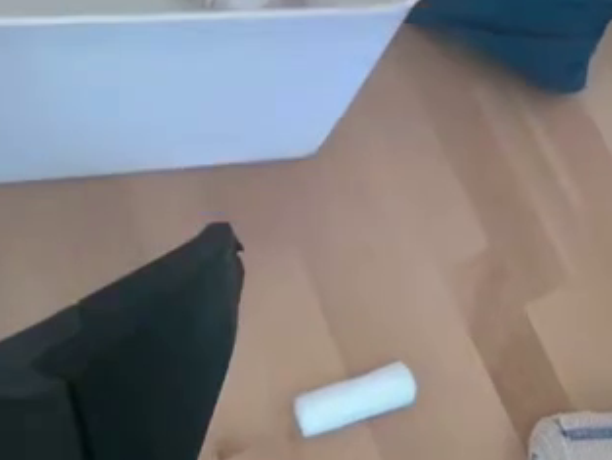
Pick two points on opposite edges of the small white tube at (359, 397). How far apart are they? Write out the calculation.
Physical span: about 7.9 cm
Opposite edges: (296, 419), (412, 380)
Apparent span = sqrt((412 - 296)^2 + (419 - 380)^2) = 122 px
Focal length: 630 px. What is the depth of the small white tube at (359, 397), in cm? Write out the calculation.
Depth = focal length * physical span / apparent span = 630 * 7.9 / 122 = 40.8 cm
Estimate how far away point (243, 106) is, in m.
0.35
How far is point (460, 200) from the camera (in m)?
0.49
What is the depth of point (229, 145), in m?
0.42
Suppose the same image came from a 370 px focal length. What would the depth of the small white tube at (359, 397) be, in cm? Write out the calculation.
Depth = focal length * physical span / apparent span = 370 * 7.9 / 122 = 24.0 cm
